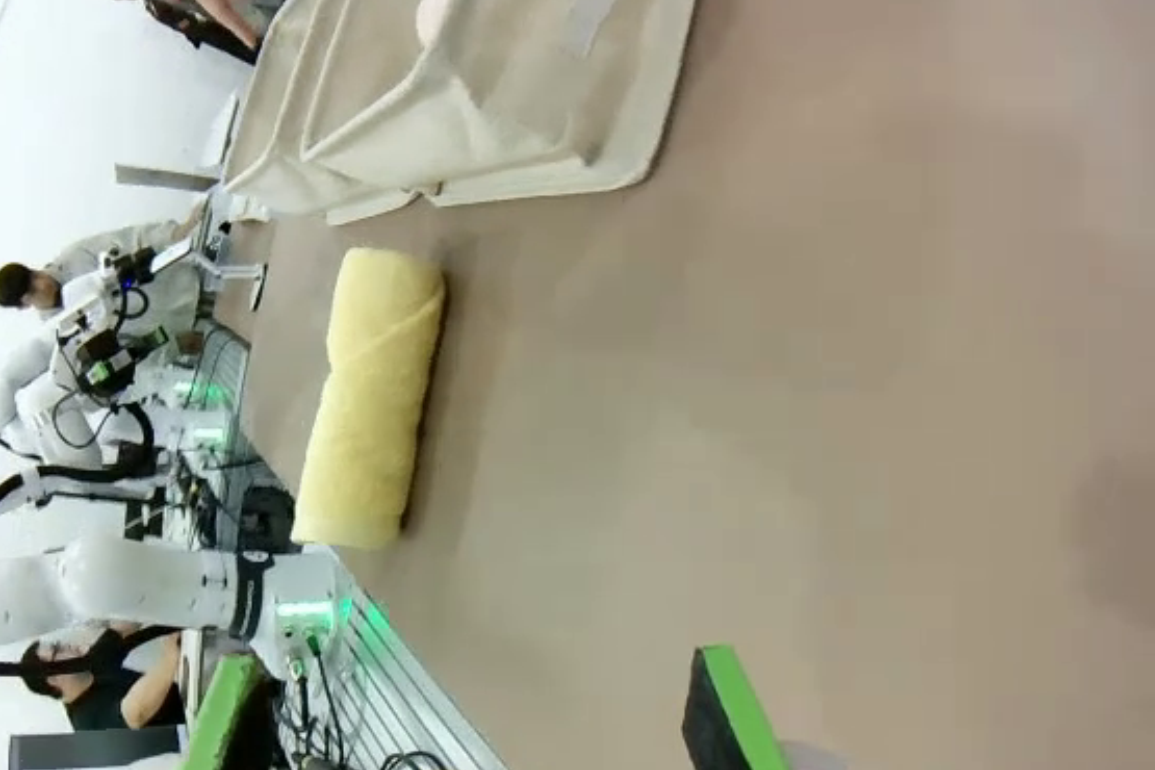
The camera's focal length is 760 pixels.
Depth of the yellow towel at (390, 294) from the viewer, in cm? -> 50.4
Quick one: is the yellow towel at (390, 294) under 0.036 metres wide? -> No
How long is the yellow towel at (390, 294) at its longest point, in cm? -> 20.9
